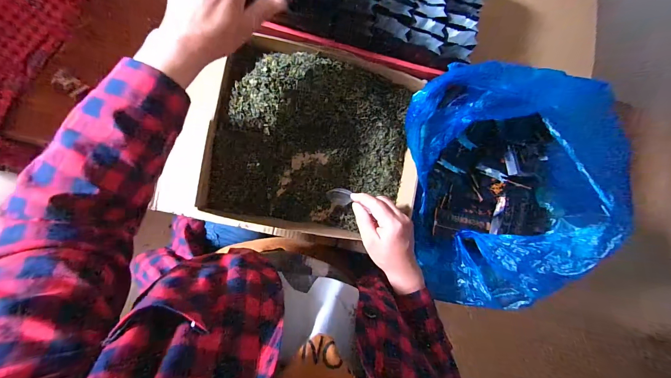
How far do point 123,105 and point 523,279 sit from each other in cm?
55.9

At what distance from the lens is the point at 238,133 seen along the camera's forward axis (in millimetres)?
428

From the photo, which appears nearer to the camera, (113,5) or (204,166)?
(204,166)

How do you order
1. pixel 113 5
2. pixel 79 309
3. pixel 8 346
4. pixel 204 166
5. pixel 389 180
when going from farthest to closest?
1. pixel 113 5
2. pixel 389 180
3. pixel 204 166
4. pixel 79 309
5. pixel 8 346

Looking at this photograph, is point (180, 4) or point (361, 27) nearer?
point (180, 4)

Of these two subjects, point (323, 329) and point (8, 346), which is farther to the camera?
point (323, 329)

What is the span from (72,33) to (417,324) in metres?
0.878

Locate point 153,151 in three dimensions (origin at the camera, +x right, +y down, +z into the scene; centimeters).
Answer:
(-19.4, -4.0, 30.3)

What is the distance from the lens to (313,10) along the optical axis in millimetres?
408

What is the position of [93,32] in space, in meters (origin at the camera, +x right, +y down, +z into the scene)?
(-0.542, -0.350, 0.636)

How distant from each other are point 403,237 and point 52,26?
803mm

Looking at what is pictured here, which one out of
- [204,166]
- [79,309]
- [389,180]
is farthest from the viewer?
[389,180]

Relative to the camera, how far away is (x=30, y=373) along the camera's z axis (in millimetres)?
160

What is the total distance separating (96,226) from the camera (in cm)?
27.0

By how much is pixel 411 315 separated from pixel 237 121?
37.6 cm

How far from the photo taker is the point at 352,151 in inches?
19.73

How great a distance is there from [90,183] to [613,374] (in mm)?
739

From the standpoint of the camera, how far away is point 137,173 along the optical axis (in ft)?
0.967

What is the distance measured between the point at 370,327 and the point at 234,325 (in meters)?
0.137

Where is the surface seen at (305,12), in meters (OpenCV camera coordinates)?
(-0.043, -0.252, 0.408)

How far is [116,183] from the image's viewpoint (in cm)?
28.0

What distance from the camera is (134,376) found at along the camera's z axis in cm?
17.4

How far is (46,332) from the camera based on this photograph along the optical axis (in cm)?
18.2
